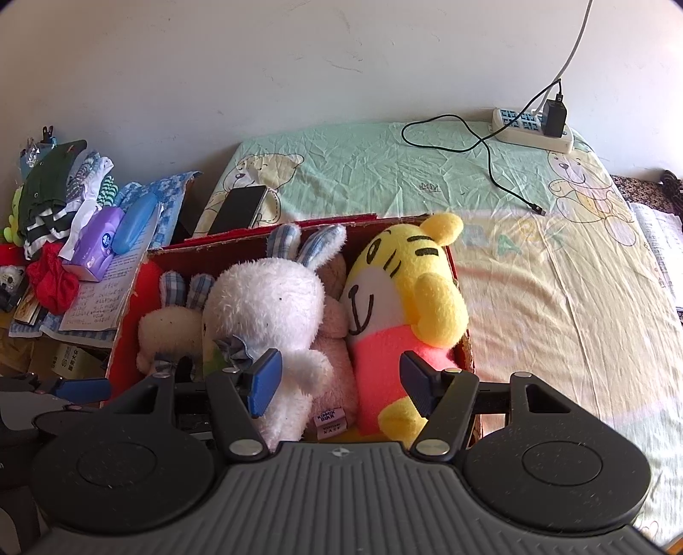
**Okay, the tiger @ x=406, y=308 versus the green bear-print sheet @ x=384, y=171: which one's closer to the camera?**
tiger

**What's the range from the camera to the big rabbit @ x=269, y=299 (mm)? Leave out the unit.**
173

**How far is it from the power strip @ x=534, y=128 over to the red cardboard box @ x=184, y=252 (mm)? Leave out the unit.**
618

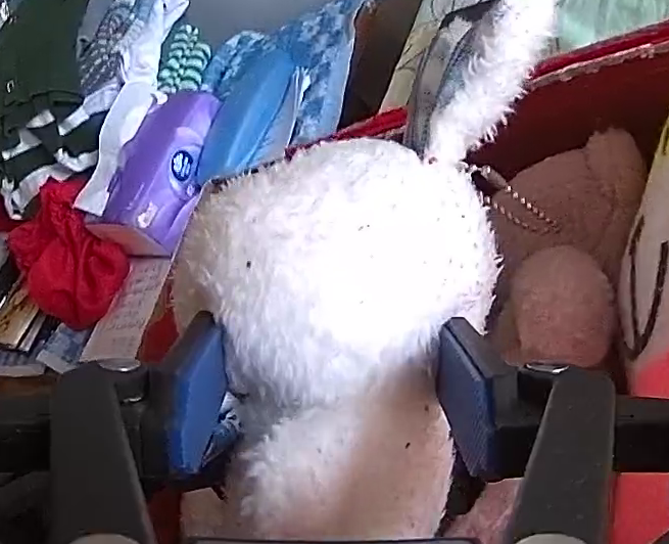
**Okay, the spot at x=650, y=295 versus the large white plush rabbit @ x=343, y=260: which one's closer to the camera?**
large white plush rabbit @ x=343, y=260

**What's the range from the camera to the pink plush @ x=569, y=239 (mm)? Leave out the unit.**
219

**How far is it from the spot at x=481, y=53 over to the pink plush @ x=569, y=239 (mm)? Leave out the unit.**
99

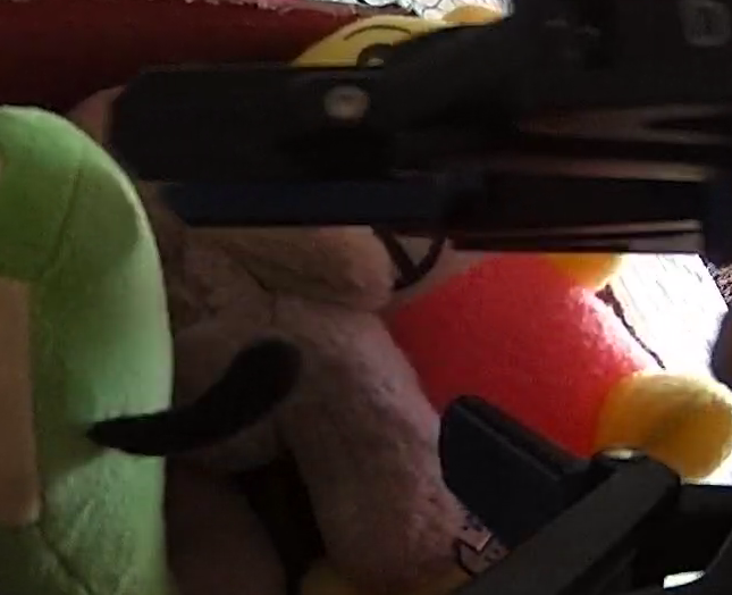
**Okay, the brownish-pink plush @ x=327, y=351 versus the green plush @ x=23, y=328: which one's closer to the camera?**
green plush

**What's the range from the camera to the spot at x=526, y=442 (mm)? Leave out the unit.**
118

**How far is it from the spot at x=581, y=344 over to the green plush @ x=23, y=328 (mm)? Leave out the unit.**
149

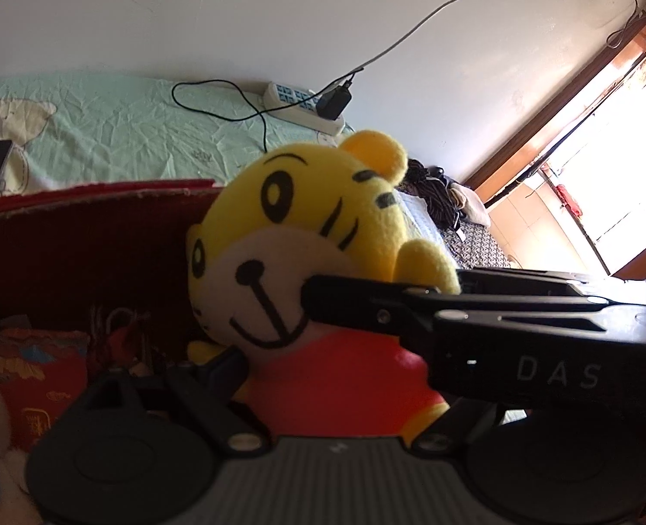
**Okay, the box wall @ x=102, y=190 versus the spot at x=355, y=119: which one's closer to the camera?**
box wall @ x=102, y=190

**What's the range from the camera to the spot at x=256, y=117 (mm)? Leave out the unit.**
513

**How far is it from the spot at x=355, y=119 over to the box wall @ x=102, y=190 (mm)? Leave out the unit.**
747

